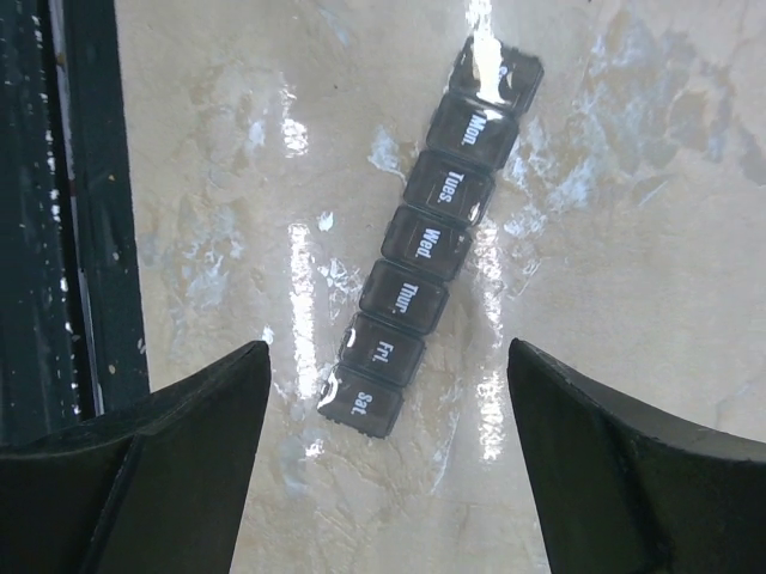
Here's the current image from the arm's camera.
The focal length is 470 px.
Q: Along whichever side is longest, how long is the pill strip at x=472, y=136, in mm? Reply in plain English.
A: The physical length of the pill strip at x=472, y=136 comes to roughly 197 mm.
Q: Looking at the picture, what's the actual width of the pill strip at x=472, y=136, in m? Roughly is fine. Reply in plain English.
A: Side to side, the width of the pill strip at x=472, y=136 is about 0.04 m.
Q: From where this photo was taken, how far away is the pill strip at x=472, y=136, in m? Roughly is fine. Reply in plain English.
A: From where the picture was taken, the pill strip at x=472, y=136 is about 0.22 m away.
